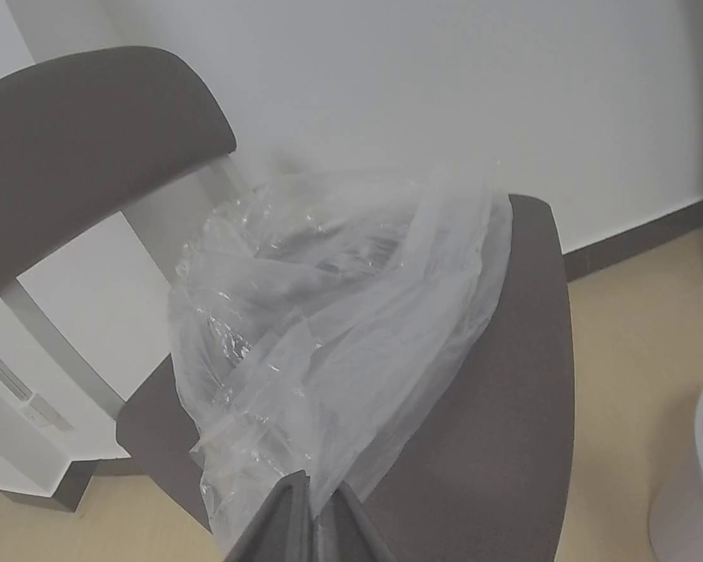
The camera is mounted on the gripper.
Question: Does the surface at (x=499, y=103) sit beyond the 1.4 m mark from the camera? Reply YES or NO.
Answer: NO

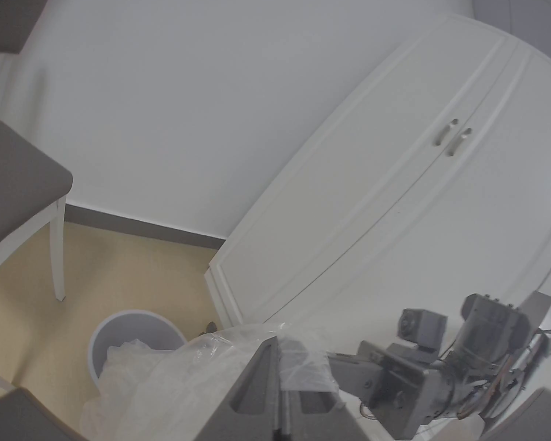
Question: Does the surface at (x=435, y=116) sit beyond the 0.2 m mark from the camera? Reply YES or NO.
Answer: YES

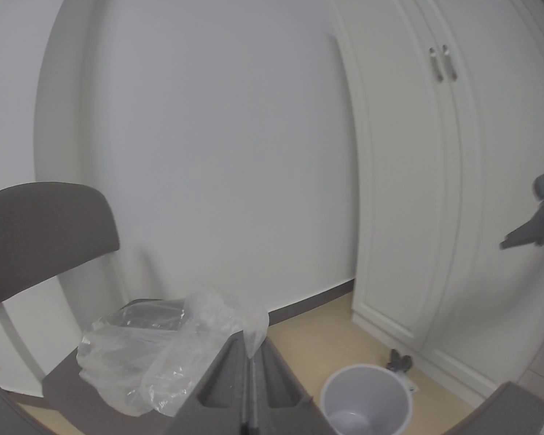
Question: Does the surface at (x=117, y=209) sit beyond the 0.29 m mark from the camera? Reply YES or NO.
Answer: YES

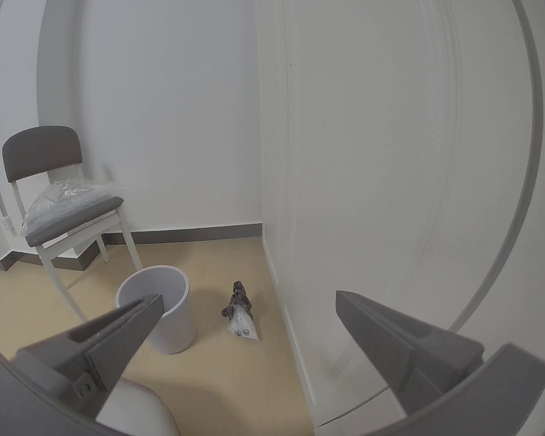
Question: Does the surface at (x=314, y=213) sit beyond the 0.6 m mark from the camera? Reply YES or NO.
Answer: NO

